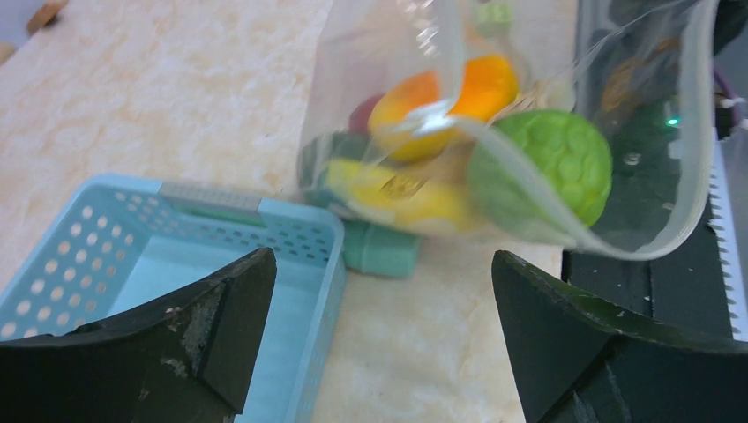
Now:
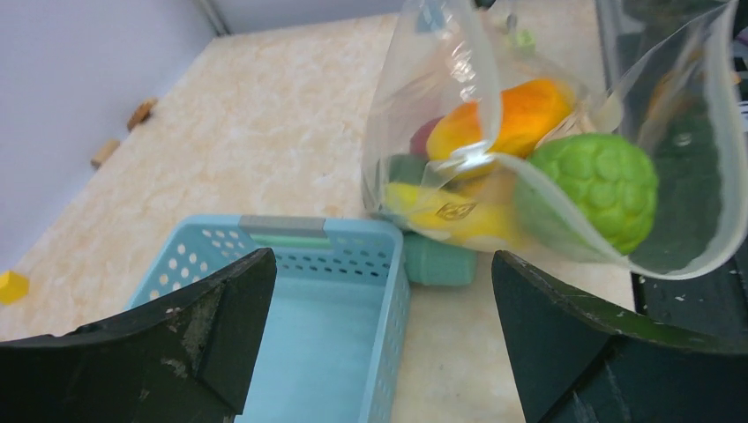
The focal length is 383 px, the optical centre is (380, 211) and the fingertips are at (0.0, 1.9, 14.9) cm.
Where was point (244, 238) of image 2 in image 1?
[166, 206]
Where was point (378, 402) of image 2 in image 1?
[306, 397]
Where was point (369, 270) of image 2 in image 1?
[305, 253]
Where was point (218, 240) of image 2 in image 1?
[134, 204]
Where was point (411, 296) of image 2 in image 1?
[347, 279]
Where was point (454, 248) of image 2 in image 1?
[398, 233]
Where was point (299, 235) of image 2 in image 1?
[230, 212]
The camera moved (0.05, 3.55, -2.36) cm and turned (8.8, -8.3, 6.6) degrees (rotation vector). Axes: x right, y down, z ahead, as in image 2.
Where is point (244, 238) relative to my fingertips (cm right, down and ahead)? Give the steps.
Match in image 1: (166, 206)
Lens distortion: small
Without the rotation = (166, 206) rotated by (-8.8, 8.3, -6.6) degrees = (235, 284)
Disparity in y = 284 - 238 = 46 px
Pixels from centre = 284 - 211 = 73 px
Depth = (focal length * move down - pixels from centre * move ahead) / disparity = (383 * 3.55 - 73 * (-2.36)) / 46 = (1359.65 - (-172.28)) / 46 = 1531.93 / 46 = 33.3 cm
Right of the camera = (x - centre x) * depth / focal length = (244 - 380) * 33.3 / 383 = -11.8 cm
Down from the camera = (y - centre y) * depth / focal length = (238 - 211) * 33.3 / 383 = 2.3 cm
From the fingertips = (right, down, depth) - fingertips = (-11.8, 2.3, 33.3) - (0.0, 1.9, 14.9) = (-11.8, 0.4, 18.4) cm
Between the fingers? no
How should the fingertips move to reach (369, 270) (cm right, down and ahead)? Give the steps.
Match in image 1: (305, 253)
Lens distortion: small
Without the rotation = (305, 253) rotated by (-8.8, 8.3, -6.6) degrees = (369, 318)
Disparity in y = 318 - 270 = 48 px
Pixels from centre = 318 - 211 = 107 px
Depth = (focal length * move down - pixels from centre * move ahead) / disparity = (383 * 3.55 - 107 * (-2.36)) / 48 = (1359.65 - (-252.52)) / 48 = 1612.17 / 48 = 33.6 cm
Right of the camera = (x - centre x) * depth / focal length = (369 - 380) * 33.6 / 383 = -1.0 cm
Down from the camera = (y - centre y) * depth / focal length = (270 - 211) * 33.6 / 383 = 5.2 cm
From the fingertips = (right, down, depth) - fingertips = (-1.0, 5.2, 33.6) - (0.0, 1.9, 14.9) = (-1.0, 3.3, 18.7) cm
Between the fingers? no
